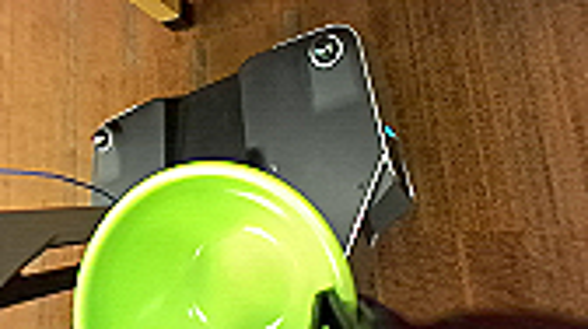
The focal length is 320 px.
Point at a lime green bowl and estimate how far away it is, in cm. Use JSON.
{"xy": [211, 253], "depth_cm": 17.9}
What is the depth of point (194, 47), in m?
0.987
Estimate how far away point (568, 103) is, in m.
0.621
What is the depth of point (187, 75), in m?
0.989
